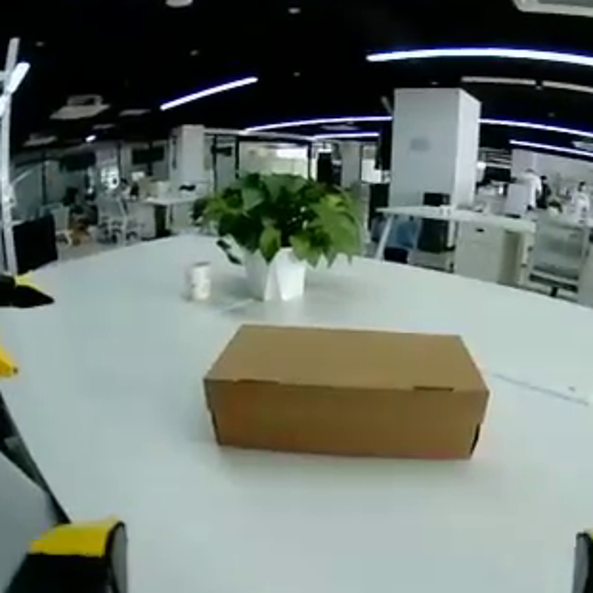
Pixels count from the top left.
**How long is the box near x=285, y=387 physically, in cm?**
29.2

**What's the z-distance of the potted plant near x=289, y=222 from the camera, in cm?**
82.1

